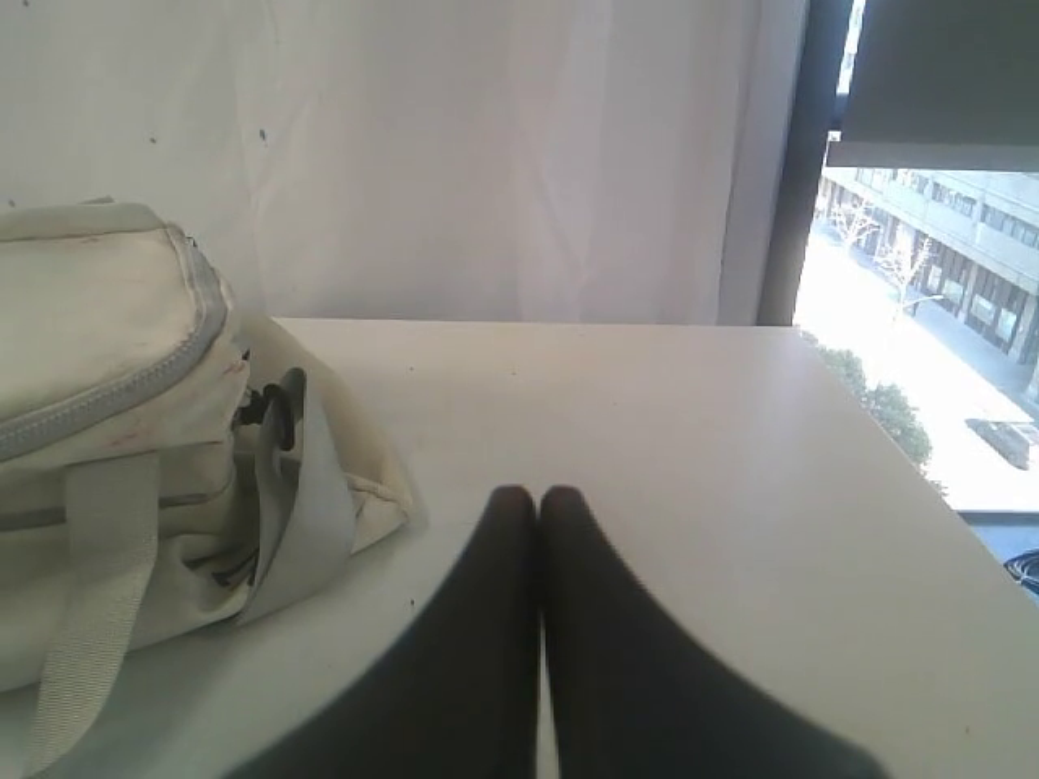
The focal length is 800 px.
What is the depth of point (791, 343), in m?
0.767
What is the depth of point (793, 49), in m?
0.736
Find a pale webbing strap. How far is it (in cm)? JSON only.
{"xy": [109, 494], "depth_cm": 36.3}
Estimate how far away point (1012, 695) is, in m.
0.370
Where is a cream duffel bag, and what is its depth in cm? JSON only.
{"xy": [197, 474], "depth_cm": 39.8}
